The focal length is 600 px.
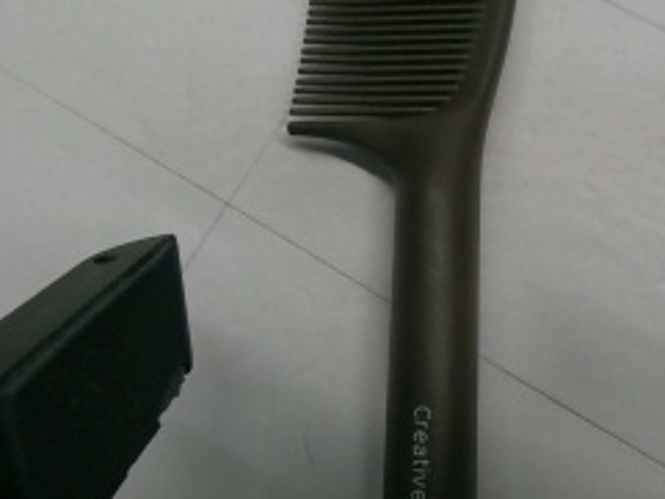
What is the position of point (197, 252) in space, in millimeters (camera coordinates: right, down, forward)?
(-31, 0, 148)

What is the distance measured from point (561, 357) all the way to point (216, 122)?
99 mm

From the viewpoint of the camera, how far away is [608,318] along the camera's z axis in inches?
5.05

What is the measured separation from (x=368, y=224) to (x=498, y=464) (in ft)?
0.201

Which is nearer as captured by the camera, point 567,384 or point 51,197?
point 567,384

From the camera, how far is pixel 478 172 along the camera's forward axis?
0.430 feet

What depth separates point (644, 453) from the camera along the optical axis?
12.3cm

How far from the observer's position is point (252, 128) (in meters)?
0.150

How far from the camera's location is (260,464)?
0.138m

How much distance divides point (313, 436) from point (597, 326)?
6.8cm

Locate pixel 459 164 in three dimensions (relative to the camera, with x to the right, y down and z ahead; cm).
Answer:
(2.8, -1.9, 12.8)

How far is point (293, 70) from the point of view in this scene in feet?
0.492

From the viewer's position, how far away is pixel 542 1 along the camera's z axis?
0.462ft

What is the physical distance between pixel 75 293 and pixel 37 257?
0.088 meters

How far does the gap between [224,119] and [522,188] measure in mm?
74

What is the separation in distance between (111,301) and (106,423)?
0.014 meters

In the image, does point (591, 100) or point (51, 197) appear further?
point (51, 197)

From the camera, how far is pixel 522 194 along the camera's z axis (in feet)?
0.445

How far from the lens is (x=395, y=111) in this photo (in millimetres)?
134

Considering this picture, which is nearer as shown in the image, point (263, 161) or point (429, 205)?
point (429, 205)

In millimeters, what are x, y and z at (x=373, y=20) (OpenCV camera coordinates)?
(10, -55, 142)
